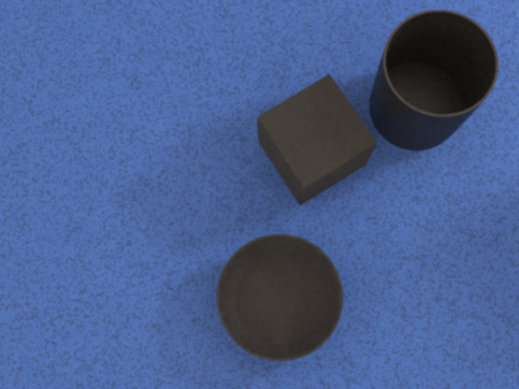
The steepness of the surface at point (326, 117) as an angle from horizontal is 0 deg.
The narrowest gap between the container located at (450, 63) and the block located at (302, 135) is 1.8 cm.
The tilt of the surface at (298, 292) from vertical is 90 deg.
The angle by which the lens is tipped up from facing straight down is 12 deg.
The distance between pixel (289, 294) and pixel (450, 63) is 19.3 cm.
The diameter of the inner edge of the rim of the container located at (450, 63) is 6.6 cm.
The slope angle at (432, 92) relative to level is 0 deg.
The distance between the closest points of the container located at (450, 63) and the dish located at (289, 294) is 9.3 cm.
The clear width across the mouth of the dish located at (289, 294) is 7.9 cm.
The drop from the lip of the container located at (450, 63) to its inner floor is 7.6 cm.
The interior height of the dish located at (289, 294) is 2.1 cm.
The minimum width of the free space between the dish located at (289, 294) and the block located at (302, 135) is 2.6 cm.
